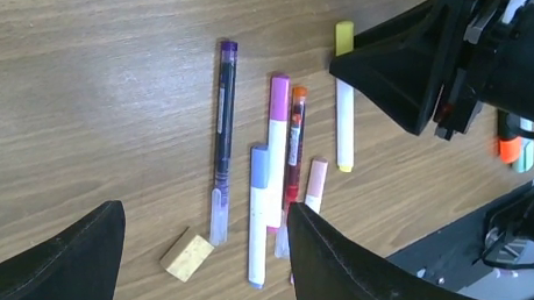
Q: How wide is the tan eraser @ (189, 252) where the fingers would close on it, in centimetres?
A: 2
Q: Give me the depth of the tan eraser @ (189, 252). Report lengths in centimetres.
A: 31
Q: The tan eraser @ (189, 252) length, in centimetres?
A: 3
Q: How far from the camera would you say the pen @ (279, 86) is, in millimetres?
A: 309
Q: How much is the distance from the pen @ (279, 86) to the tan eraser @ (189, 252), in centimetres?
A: 13
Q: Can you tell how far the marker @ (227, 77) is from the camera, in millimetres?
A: 284
